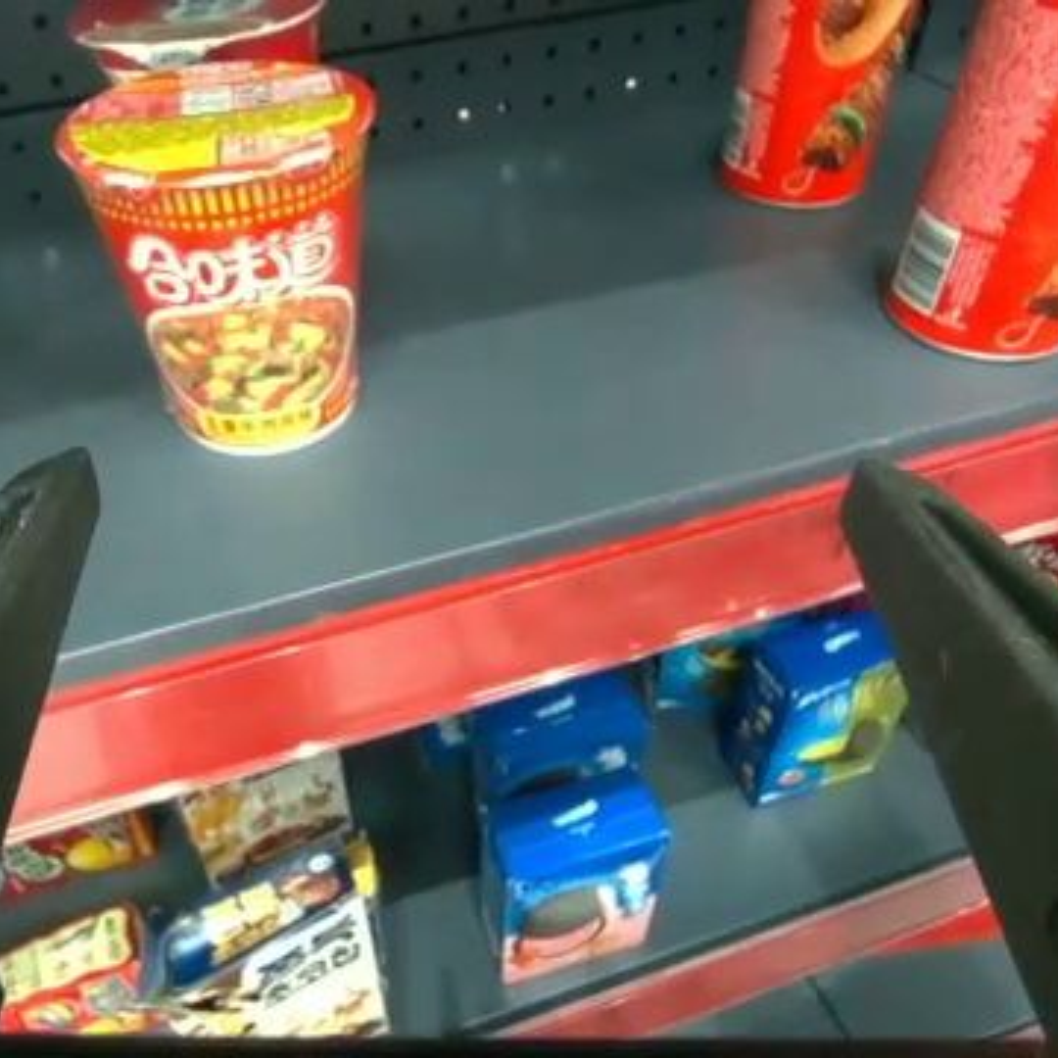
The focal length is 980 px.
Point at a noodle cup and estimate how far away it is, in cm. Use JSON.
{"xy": [213, 151], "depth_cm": 26.6}
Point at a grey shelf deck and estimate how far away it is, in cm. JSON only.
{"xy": [639, 365], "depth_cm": 36.9}
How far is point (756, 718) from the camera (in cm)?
65.5
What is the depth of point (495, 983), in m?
0.618
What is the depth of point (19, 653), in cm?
9.9
